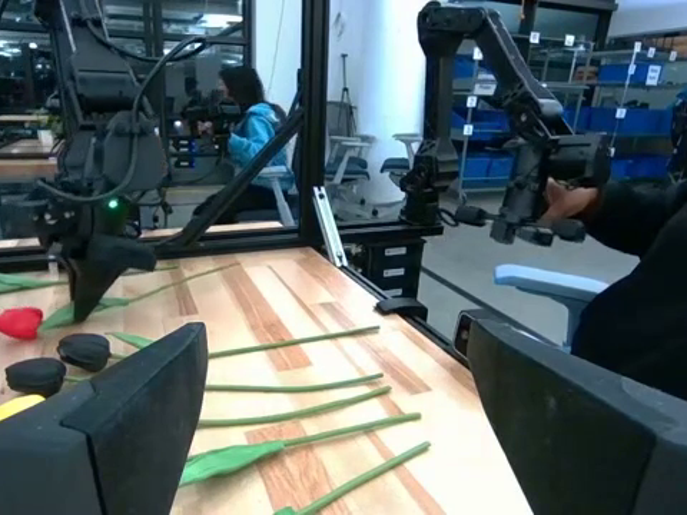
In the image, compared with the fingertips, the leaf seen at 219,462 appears lower.
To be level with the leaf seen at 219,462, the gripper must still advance 18 centimeters.
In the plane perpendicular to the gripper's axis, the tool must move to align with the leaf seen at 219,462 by 7 centimeters left and 20 centimeters down.
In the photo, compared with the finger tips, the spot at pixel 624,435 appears lower.
